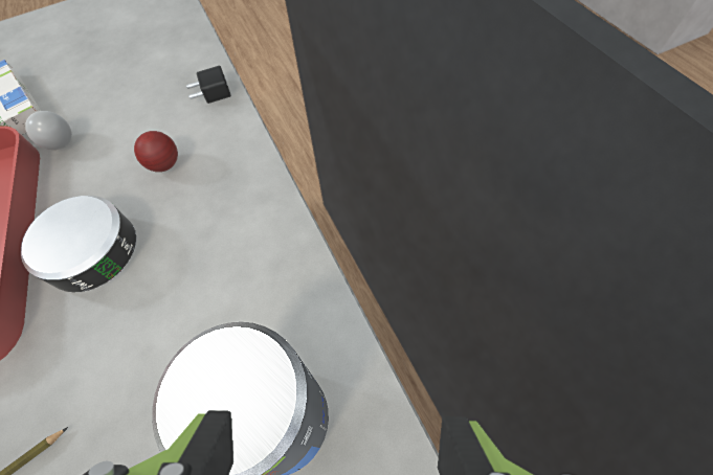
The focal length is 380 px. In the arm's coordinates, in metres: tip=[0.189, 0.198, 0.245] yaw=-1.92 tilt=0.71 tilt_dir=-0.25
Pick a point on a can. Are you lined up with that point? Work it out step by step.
Can: at (253, 394)
Spot straight below the gripper: (356, 451)
Gap right in the image ≈ -0.044 m
Gap up in the image ≈ 0.020 m
Image right, in the arm's axes = (cos(yaw), sin(yaw)) = (cos(-1.92), sin(-1.92)) = (-0.342, -0.940)
Image up, in the arm's axes = (-sin(yaw), cos(yaw)) = (0.940, -0.342)
Move = gap right × image right + gap up × image up = -0.044 × (-0.342, -0.940) + 0.020 × (0.940, -0.342) = (0.034, 0.035) m
Goal = tip + move = (0.189, 0.198) + (0.034, 0.035) = (0.223, 0.233) m
Length of the move = √(0.034² + 0.035²) = 0.049 m
Lined up (within 0.02 m)? 0.049 ≥ 0.02, so no
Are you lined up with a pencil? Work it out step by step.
Pencil: at (8, 470)
Spot straight below the gripper: (356, 451)
Gap right in the image ≈ -0.244 m
Gap up in the image ≈ -0.017 m
Image right, in the arm's axes = (cos(yaw), sin(yaw)) = (cos(-1.92), sin(-1.92)) = (-0.342, -0.940)
Image up, in the arm's axes = (-sin(yaw), cos(yaw)) = (0.940, -0.342)
Move = gap right × image right + gap up × image up = -0.244 × (-0.342, -0.940) + (-0.017) × (0.940, -0.342) = (0.067, 0.235) m
Goal = tip + move = (0.189, 0.198) + (0.067, 0.235) = (0.256, 0.433) m
Length of the move = √(0.067² + 0.235²) = 0.244 m
Lined up (within 0.02 m)? 0.244 ≥ 0.02, so no
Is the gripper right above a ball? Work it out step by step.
Ball: at (155, 151)
Spot straight below the gripper: (356, 451)
Gap right in the image ≈ -0.191 m
Gap up in the image ≈ 0.253 m
Image right, in the arm's axes = (cos(yaw), sin(yaw)) = (cos(-1.92), sin(-1.92)) = (-0.342, -0.940)
Image up, in the arm's axes = (-sin(yaw), cos(yaw)) = (0.940, -0.342)
Move = gap right × image right + gap up × image up = -0.191 × (-0.342, -0.940) + 0.253 × (0.940, -0.342) = (0.303, 0.093) m
Goal = tip + move = (0.189, 0.198) + (0.303, 0.093) = (0.492, 0.291) m
Length of the move = √(0.303² + 0.093²) = 0.317 m
Lined up (within 0.02 m)? 0.317 ≥ 0.02, so no
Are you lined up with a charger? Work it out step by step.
Charger: at (210, 85)
Spot straight below the gripper: (356, 451)
Gap right in the image ≈ -0.161 m
Gap up in the image ≈ 0.360 m
Image right, in the arm's axes = (cos(yaw), sin(yaw)) = (cos(-1.92), sin(-1.92)) = (-0.342, -0.940)
Image up, in the arm's axes = (-sin(yaw), cos(yaw)) = (0.940, -0.342)
Move = gap right × image right + gap up × image up = -0.161 × (-0.342, -0.940) + 0.360 × (0.940, -0.342) = (0.393, 0.028) m
Goal = tip + move = (0.189, 0.198) + (0.393, 0.028) = (0.582, 0.226) m
Length of the move = √(0.393² + 0.028²) = 0.394 m
Lined up (within 0.02 m)? 0.394 ≥ 0.02, so no
